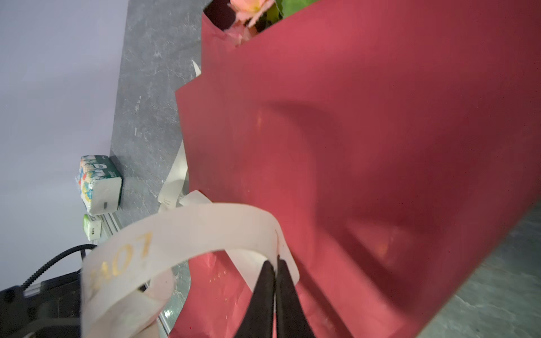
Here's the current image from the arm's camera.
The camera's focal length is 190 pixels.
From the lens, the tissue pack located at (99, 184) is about 0.428 m away.
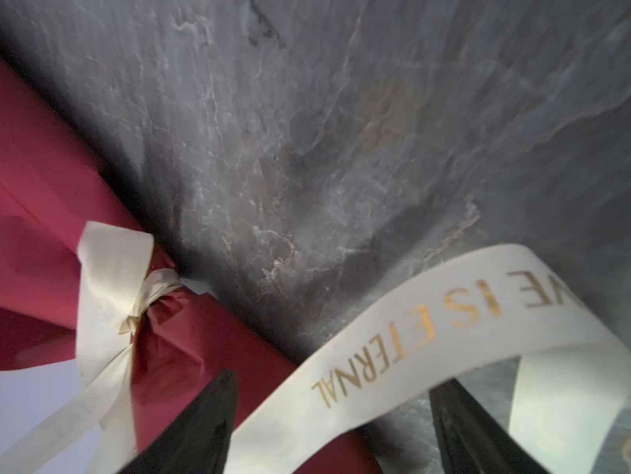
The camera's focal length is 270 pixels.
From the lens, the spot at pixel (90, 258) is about 0.134 m away.
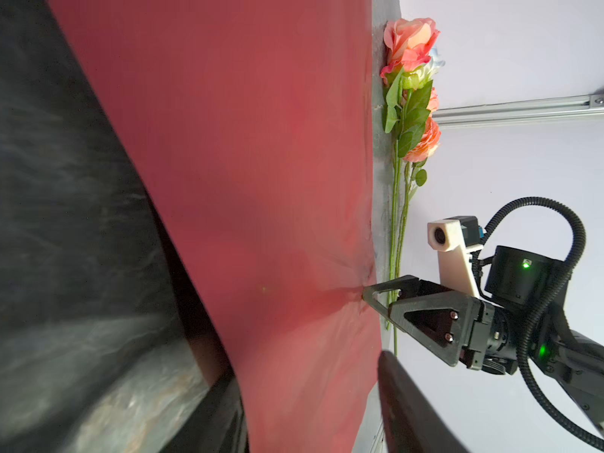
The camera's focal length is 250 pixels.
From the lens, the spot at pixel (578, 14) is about 0.385 m away.
